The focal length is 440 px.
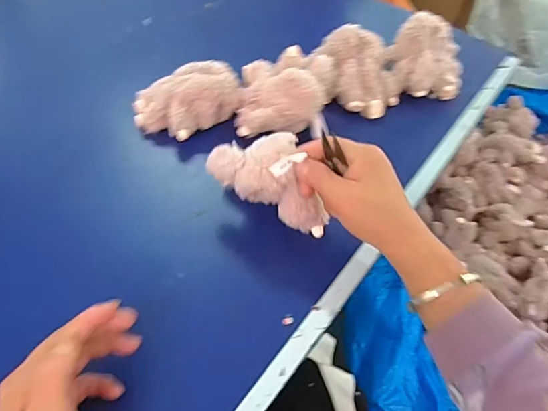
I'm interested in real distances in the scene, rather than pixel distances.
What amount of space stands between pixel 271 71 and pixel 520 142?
2.485 feet

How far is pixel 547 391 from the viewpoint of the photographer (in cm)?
32.8

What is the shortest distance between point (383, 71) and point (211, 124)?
0.790ft

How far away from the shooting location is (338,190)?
388mm

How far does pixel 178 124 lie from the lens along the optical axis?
52.2 cm

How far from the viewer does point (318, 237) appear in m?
0.466

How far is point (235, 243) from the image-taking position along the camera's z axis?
0.472m

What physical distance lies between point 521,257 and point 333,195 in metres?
0.738

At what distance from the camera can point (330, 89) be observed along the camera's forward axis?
1.913 feet

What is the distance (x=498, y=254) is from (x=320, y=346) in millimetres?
595

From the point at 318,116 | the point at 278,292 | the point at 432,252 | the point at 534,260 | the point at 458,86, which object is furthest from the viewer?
the point at 534,260

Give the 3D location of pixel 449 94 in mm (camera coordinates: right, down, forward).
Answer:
(238, -150, 600)

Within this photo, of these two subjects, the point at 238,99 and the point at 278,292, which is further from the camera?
the point at 238,99

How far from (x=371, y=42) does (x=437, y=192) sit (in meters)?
0.607

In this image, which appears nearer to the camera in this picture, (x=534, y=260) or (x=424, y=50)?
(x=424, y=50)

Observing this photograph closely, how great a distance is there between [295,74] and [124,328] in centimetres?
32.8

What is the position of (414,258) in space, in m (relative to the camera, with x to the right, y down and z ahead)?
(0.120, 0.045, 0.380)

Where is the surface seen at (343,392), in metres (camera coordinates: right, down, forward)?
(0.080, 0.215, 0.509)

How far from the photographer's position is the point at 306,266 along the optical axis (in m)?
0.452

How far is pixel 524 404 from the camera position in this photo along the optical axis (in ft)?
1.085

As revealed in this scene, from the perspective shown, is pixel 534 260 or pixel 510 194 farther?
pixel 510 194

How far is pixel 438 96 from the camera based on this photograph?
1.982ft

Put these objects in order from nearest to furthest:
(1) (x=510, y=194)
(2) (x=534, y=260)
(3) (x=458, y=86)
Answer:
(3) (x=458, y=86) → (2) (x=534, y=260) → (1) (x=510, y=194)
